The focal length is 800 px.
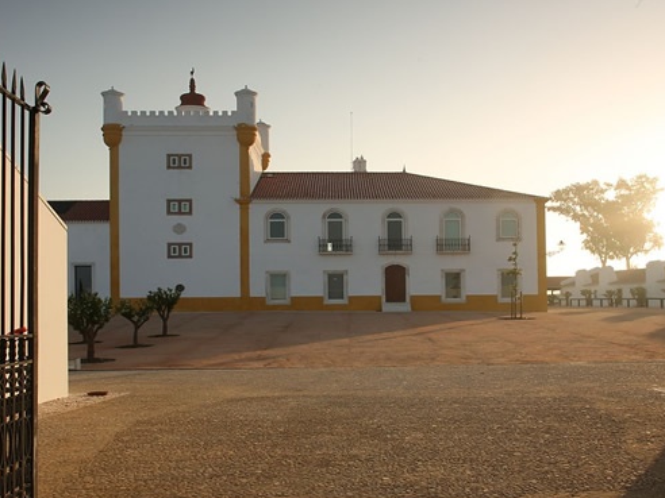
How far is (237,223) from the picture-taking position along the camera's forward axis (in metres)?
39.4

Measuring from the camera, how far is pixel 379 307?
1541 inches

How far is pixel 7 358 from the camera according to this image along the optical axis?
5368 mm

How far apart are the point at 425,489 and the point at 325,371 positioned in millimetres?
9918

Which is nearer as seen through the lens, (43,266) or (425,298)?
(43,266)

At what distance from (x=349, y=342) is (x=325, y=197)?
17.0 m

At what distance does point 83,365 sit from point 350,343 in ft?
24.8

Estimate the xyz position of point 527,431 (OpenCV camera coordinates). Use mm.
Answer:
(1976, 1844, 8034)

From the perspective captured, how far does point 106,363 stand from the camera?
18811 millimetres

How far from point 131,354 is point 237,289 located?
17.9 metres

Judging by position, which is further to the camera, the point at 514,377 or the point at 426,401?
the point at 514,377

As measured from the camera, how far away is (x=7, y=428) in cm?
518

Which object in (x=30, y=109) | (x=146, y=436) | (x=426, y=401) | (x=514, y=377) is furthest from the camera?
(x=514, y=377)

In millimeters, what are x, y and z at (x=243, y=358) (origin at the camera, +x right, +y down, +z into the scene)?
(-2134, 2650, 19519)

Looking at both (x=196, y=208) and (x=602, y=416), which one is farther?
(x=196, y=208)

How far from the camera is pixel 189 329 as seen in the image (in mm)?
28952

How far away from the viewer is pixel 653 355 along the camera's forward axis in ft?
58.9

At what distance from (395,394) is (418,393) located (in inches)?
14.7

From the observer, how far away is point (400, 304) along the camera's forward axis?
3923 cm

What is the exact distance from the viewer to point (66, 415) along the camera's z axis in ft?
33.1

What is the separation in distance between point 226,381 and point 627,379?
6.74 m

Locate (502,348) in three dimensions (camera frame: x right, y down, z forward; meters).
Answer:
(4.39, 2.58, 20.56)

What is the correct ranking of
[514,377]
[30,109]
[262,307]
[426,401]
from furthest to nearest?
[262,307] → [514,377] → [426,401] → [30,109]
